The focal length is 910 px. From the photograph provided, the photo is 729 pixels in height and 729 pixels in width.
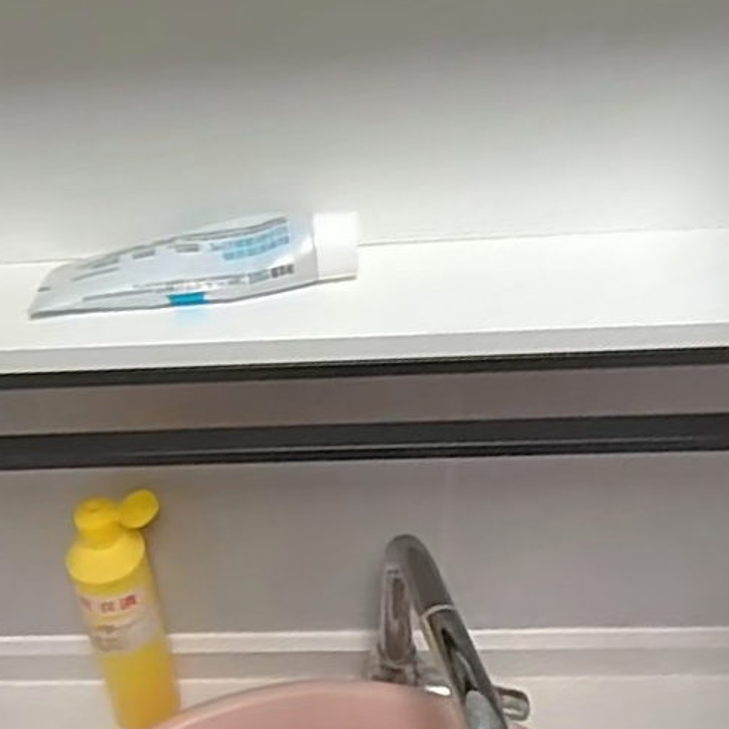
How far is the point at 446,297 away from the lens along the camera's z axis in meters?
0.479

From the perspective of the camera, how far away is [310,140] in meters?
0.617

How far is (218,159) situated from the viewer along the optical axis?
631mm

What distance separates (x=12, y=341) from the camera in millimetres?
449

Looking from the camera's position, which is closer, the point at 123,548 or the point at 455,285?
the point at 455,285

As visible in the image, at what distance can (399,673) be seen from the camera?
64.6 cm

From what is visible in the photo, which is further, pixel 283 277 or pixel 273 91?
pixel 273 91

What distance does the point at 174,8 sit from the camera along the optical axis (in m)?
0.574

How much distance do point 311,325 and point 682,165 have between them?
23.4 cm

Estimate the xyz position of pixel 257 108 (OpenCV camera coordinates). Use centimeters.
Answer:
(-7.4, -17.3, 61.6)

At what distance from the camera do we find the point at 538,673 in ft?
2.376

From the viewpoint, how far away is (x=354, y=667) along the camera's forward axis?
0.744m

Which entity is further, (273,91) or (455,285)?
(273,91)

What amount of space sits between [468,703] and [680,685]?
1.109ft

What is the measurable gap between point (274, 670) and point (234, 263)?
16.84 inches

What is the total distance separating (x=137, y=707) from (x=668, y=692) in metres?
0.412

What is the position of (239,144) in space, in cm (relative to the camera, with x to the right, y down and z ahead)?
(-8.8, -15.2, 62.7)

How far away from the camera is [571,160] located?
576 mm

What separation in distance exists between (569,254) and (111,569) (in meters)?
0.351

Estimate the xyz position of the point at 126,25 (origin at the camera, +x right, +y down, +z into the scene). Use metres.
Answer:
(-0.154, -0.217, 0.574)

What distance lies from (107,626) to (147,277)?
0.291 metres
